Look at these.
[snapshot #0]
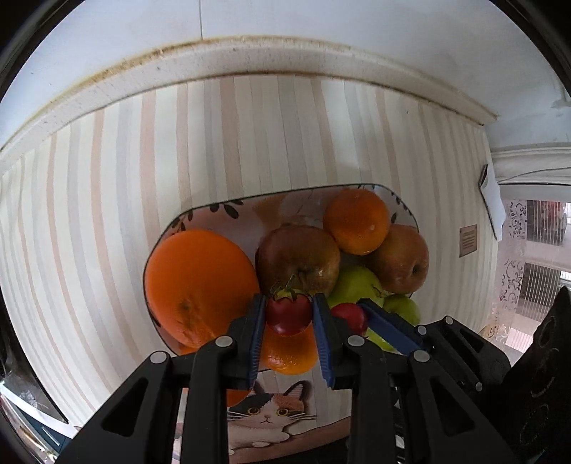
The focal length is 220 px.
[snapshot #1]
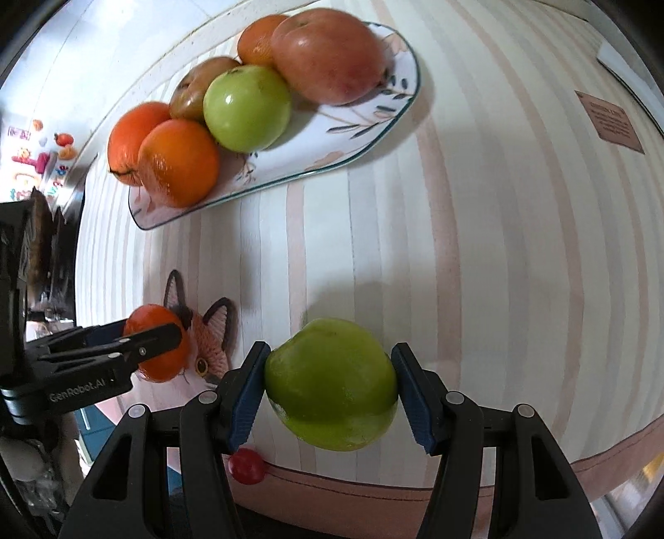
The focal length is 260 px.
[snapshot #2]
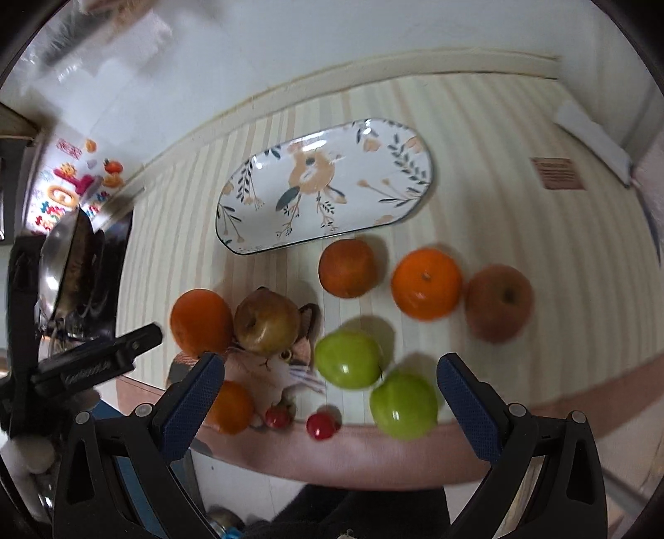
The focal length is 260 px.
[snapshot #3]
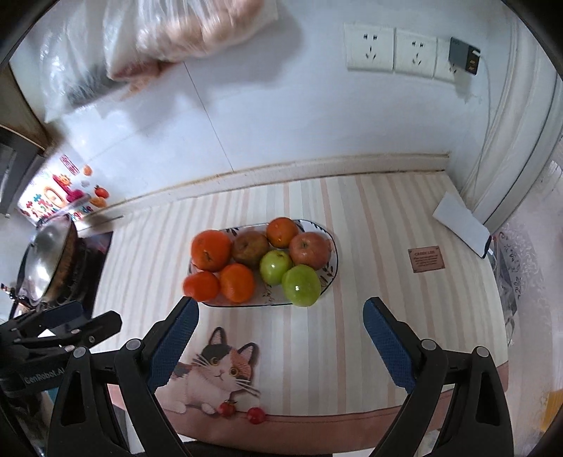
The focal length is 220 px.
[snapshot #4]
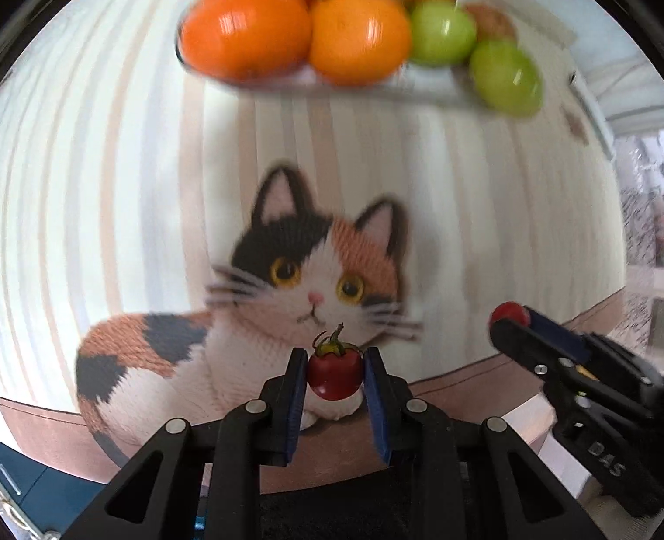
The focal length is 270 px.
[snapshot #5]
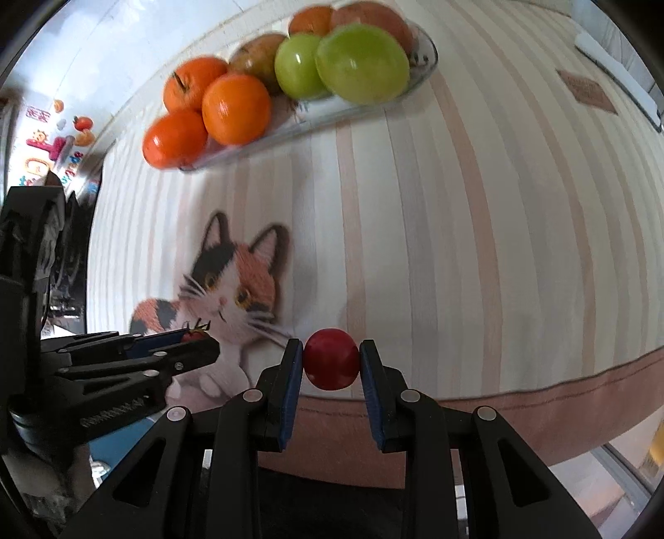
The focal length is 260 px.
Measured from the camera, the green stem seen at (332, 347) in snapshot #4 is 4 inches away.
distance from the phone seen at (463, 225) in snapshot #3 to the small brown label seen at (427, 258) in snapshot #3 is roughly 5 inches
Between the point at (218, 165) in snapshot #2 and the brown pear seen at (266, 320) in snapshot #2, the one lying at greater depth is the point at (218, 165) in snapshot #2.
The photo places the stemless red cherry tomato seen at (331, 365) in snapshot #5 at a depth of 4 inches.
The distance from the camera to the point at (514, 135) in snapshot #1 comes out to 4 inches.
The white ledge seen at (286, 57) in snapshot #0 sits 6 inches from the camera.
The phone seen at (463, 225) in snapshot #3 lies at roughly 13 inches from the camera.
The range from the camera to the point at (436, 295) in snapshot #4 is 6 inches.
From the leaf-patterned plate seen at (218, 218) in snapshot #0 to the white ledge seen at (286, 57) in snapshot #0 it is 7 inches.
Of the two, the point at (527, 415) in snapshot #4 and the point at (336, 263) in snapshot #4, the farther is the point at (527, 415) in snapshot #4.
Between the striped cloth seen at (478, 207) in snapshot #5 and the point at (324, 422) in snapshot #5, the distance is 7 inches.
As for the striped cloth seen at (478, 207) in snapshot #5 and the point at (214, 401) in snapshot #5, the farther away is the point at (214, 401) in snapshot #5.
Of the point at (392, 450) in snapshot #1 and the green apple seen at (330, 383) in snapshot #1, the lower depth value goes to the green apple seen at (330, 383) in snapshot #1.
